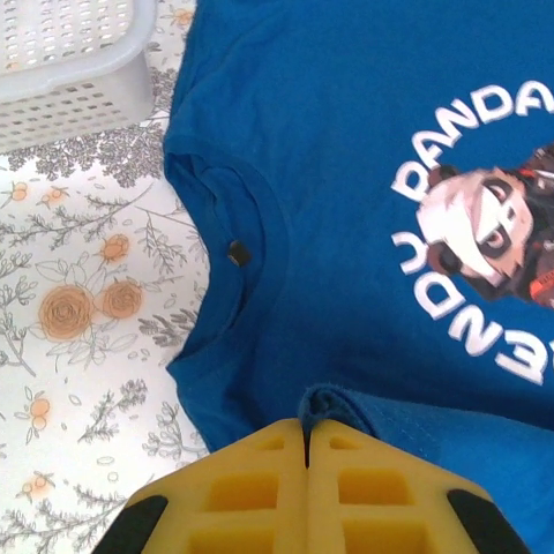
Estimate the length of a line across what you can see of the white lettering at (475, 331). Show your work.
Actual span ≈ 2.9 cm
Edges: (457, 314), (491, 346)
Span in pixels = sqrt((491 - 457)^2 + (346 - 314)^2) = 47 px
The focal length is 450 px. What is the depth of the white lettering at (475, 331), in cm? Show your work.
Distance = focal length * actual span / span in pixels = 450 * 2.9 / 47 = 27.8 cm
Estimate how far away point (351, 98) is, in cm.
34.0
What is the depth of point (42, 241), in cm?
32.9
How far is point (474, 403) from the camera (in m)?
0.281
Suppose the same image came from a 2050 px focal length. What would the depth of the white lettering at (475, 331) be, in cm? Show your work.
Distance = focal length * actual span / span in pixels = 2050 * 2.9 / 47 = 126.5 cm
